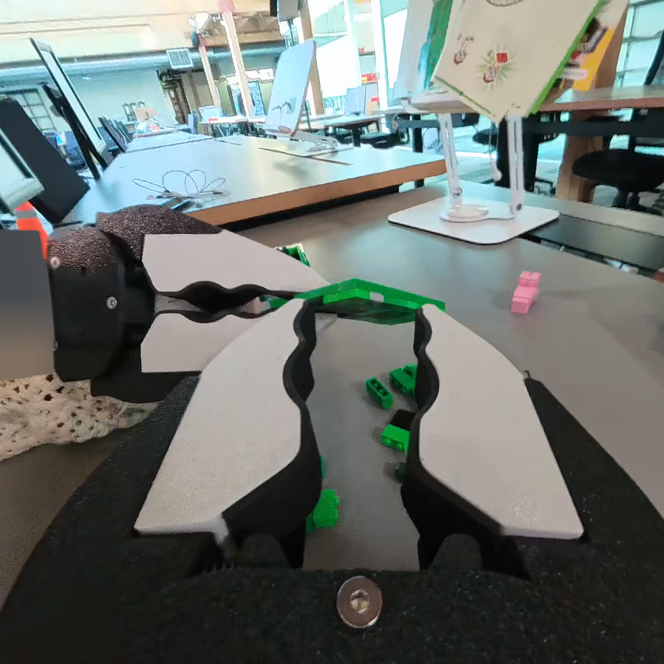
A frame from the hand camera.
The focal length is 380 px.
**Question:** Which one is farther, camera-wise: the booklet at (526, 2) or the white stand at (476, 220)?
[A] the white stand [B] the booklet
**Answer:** A

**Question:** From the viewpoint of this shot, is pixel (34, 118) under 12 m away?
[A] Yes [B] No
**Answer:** A

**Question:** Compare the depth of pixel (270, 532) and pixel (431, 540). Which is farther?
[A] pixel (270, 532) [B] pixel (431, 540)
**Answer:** B

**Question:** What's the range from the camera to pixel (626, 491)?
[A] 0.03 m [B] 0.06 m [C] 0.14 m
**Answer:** B

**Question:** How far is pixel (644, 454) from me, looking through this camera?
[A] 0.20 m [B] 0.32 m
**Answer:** A

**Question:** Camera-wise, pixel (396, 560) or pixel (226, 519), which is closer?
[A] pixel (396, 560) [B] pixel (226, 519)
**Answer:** B

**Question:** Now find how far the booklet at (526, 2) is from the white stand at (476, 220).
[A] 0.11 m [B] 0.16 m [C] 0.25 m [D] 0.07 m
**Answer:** C

